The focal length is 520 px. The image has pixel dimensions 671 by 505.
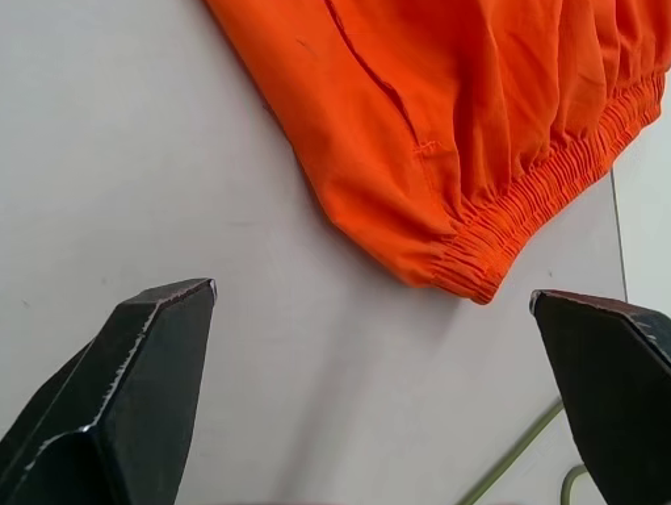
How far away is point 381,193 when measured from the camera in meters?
0.17

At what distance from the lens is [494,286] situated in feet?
0.63

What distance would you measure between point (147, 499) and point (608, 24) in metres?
0.26

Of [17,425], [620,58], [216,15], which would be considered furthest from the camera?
[620,58]

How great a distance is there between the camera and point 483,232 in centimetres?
20.0

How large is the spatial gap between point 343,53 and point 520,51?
73 mm

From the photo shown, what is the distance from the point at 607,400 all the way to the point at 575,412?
0.01 meters

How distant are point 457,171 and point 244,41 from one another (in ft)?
0.28

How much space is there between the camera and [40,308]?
0.14m

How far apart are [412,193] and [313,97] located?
0.155 feet

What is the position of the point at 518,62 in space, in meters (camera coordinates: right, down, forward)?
(0.071, -0.074, 0.202)

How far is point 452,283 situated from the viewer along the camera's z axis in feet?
0.62

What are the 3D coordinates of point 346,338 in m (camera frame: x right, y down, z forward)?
(0.004, 0.033, 0.195)

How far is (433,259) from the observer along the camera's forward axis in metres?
0.19

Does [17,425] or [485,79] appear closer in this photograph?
[17,425]

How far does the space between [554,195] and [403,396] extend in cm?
10.8

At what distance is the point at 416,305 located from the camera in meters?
0.21

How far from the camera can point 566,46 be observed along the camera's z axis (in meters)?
0.22

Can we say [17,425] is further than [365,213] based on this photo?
No

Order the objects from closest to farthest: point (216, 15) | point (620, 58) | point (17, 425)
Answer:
point (17, 425) → point (216, 15) → point (620, 58)

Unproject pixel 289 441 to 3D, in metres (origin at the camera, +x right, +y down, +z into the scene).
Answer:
(-0.016, 0.065, 0.177)

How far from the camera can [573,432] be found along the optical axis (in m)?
0.09
